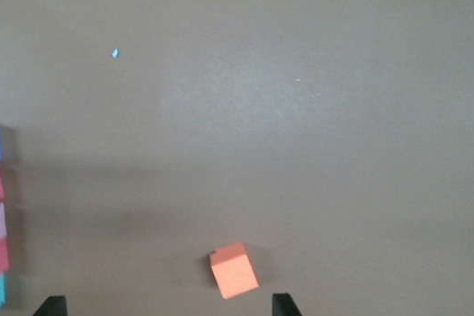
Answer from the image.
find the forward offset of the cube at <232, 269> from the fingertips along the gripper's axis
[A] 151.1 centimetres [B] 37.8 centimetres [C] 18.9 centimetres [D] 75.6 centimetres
[B] 37.8 centimetres

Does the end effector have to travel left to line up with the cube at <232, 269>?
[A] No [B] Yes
[A] No

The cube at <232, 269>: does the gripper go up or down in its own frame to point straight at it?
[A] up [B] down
[B] down

